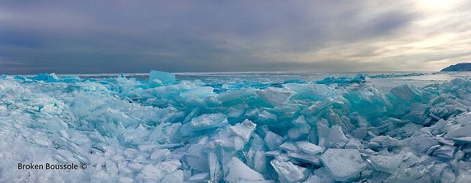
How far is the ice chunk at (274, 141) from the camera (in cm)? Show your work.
Edge pixels: (265, 134), (282, 143)
Real size: about 24.1 cm
Size in the image = sqrt((282 - 265)^2 + (143 - 134)^2) = 19 px
Focal length: about 270 px
Distance = focal length * real size / size in the image = 270 * 24.1 / 19 = 342.5 cm
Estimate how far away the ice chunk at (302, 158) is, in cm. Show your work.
Edge pixels: (287, 156), (320, 160)
Real size: about 35.9 cm
Size in the image = sqrt((320 - 287)^2 + (160 - 156)^2) = 33 px
Distance = focal length * real size / size in the image = 270 * 35.9 / 33 = 293.7 cm
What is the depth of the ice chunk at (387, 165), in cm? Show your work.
Edge pixels: (368, 161), (401, 161)
Real size: about 31.5 cm
Size in the image = 401 - 368 = 33 px
Distance = focal length * real size / size in the image = 270 * 31.5 / 33 = 257.7 cm
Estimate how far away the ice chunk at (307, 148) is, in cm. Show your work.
Edge pixels: (295, 142), (322, 151)
Real size: about 33.3 cm
Size in the image = sqrt((322 - 295)^2 + (151 - 142)^2) = 28 px
Distance = focal length * real size / size in the image = 270 * 33.3 / 28 = 321.1 cm
